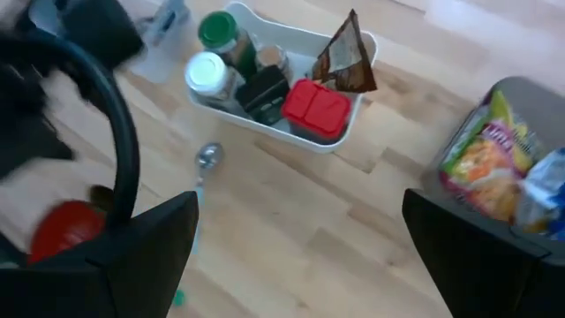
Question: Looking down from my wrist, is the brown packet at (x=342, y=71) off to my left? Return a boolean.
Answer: false

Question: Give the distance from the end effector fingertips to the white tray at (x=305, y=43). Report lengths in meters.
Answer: My estimate: 0.31 m.

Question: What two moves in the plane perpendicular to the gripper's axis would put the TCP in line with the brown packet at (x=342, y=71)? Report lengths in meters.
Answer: Go 0.06 m to the right and 0.03 m up.

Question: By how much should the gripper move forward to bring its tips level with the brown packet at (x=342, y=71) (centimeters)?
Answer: Approx. 24 cm.

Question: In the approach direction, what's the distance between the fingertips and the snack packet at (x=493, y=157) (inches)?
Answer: 6 in from the fingertips.

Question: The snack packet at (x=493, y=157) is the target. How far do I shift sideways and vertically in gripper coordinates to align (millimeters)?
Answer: To center the snack packet at (x=493, y=157) on the tool axis, the gripper moves 184 mm to the right and 36 mm down.

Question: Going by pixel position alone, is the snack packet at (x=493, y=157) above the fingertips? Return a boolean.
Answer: True.

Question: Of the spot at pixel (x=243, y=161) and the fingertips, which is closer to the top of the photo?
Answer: The spot at pixel (x=243, y=161) is nearer the top of the photo than the fingertips.

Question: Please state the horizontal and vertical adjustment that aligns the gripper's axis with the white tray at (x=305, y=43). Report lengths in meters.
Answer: To center the white tray at (x=305, y=43) on the tool axis, the gripper moves 0.02 m to the right and 0.06 m up.

